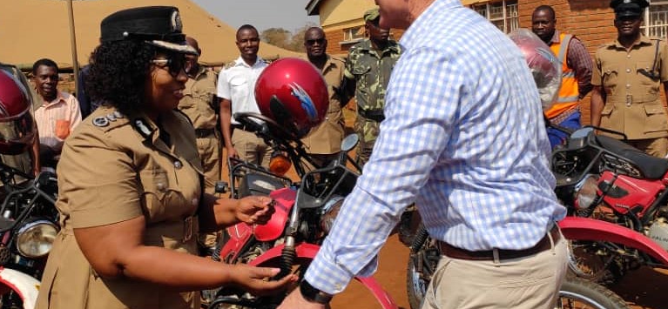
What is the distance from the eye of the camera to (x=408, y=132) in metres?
1.67

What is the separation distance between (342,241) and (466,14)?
667 mm

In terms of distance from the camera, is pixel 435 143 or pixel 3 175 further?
pixel 3 175

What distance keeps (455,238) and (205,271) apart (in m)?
0.65

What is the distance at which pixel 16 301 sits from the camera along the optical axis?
2.98 metres

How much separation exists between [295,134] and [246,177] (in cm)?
33

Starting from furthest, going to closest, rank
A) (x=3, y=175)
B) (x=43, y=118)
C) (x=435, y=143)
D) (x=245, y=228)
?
1. (x=43, y=118)
2. (x=245, y=228)
3. (x=3, y=175)
4. (x=435, y=143)

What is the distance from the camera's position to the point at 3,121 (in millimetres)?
2981

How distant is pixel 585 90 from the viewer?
242 inches

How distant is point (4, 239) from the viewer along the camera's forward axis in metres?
2.88

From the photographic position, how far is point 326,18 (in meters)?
17.7

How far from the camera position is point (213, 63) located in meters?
13.6

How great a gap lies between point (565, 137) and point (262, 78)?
2074mm

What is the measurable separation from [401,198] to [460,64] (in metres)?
0.35

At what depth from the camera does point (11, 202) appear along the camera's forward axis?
2.94 meters

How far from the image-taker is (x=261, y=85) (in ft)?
12.0

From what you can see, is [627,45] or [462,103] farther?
[627,45]

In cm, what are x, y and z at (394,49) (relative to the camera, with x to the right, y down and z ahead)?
(50, -86, 587)

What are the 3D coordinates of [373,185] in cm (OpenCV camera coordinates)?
(9, 7, 172)

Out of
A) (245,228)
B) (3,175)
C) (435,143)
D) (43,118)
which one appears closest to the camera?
(435,143)

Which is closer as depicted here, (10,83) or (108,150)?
(108,150)

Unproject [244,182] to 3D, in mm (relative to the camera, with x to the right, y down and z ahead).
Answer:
(-445, 138, 3516)

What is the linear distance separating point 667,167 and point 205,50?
10.9 m
